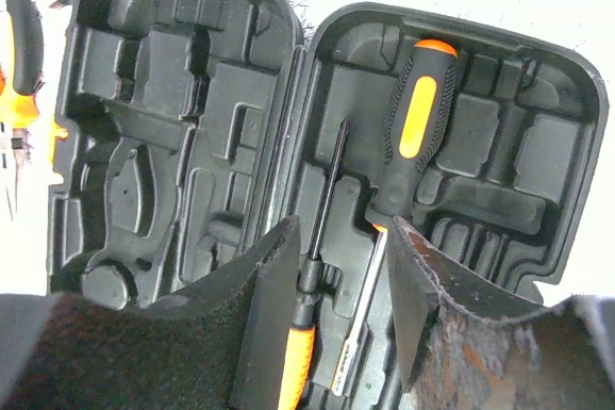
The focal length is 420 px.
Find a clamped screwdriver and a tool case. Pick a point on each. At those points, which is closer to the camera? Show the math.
Clamped screwdriver: at (419, 110), depth ≈ 19.9 cm
Tool case: at (199, 112), depth ≈ 24.8 cm
Compare the depths: 19.9 < 24.8
Closer to the camera: clamped screwdriver
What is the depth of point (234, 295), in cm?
7.7
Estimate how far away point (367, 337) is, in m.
0.233
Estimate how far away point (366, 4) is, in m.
0.201
